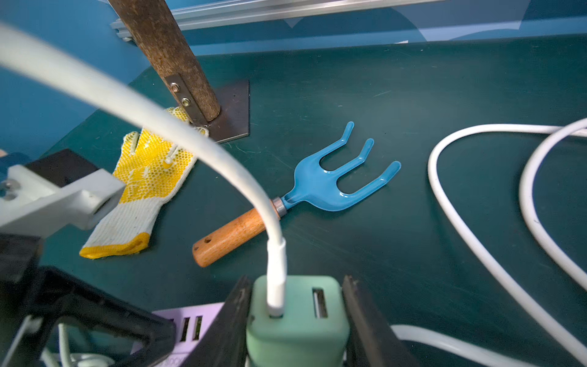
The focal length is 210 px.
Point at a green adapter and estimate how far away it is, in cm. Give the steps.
Location: (304, 338)
Endpoints: (248, 321), (348, 321)
Apparent size = 348 − 248 = 100 px
Real size ≈ 3.5 cm
Distance = focal length × real size / apparent size = 210 × 3.5 / 100 = 7.3 cm
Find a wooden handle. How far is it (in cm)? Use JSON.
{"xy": [247, 226], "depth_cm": 19.2}
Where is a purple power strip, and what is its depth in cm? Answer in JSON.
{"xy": [192, 319], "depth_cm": 14.5}
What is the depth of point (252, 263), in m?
0.190
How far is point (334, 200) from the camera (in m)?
0.200
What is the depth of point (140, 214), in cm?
24.0
